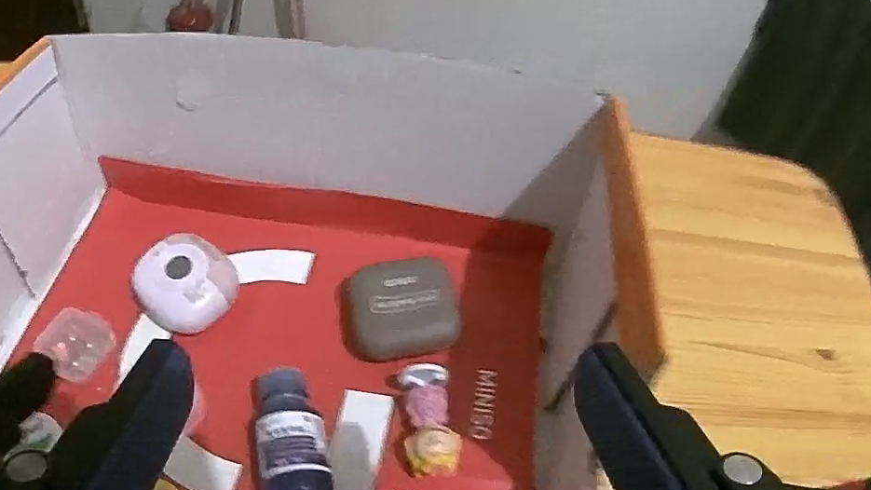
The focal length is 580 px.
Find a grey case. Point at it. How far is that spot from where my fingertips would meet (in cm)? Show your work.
Where the fingertips would meet: pixel (384, 354), depth ≈ 12.9 cm
Grey case: pixel (402, 306), depth ≈ 25.5 cm
Ahead = object depth − fingertip depth = 25.5 − 12.9 = 12.6 cm
Right of the fingertips ≈ 0.9 cm
Down from the fingertips ≈ 1.3 cm
Distance = √(ahead² + right² + down²) = √(12.6² + 0.9² + 1.3²) = 12.7 cm
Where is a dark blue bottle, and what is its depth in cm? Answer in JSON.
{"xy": [293, 478], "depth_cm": 19.0}
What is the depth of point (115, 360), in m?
0.248
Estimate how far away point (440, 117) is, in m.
0.255
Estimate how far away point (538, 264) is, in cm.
29.0
